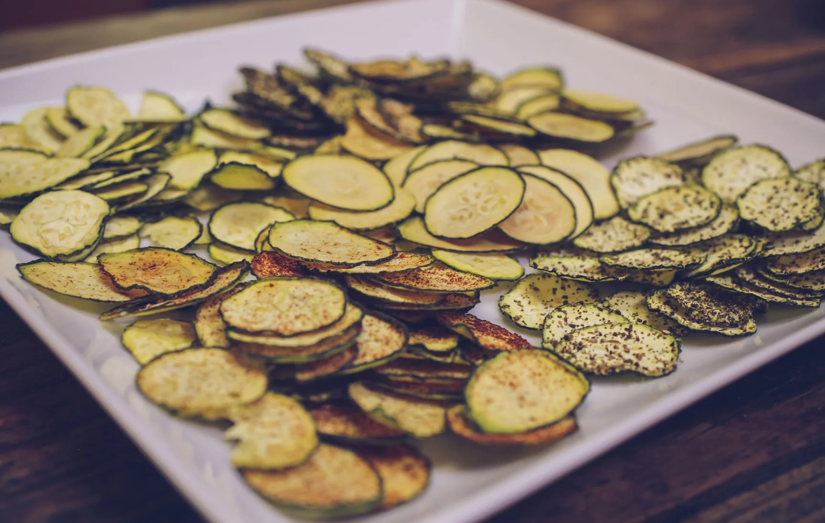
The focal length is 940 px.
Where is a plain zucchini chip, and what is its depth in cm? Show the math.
Position in the image: (321, 485)
Edge pixels: (248, 483), (380, 485)
Size in pixels = √((380 - 248)² + (485 - 483)²) = 132 px
Physical size ≈ 4.0 cm
Distance from the camera = focal length × physical size / size in pixels = 940 × 4.0 / 132 = 28.5 cm
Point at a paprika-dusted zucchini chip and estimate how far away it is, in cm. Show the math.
Position in the image: (201, 381)
Edge pixels: (137, 381), (266, 382)
Size in pixels = √((266 - 137)² + (382 - 381)²) = 129 px
Physical size ≈ 4.2 cm
Distance from the camera = focal length × physical size / size in pixels = 940 × 4.2 / 129 = 30.6 cm
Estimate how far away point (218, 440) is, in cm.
30.0
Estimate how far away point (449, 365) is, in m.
0.328
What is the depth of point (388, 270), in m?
0.350
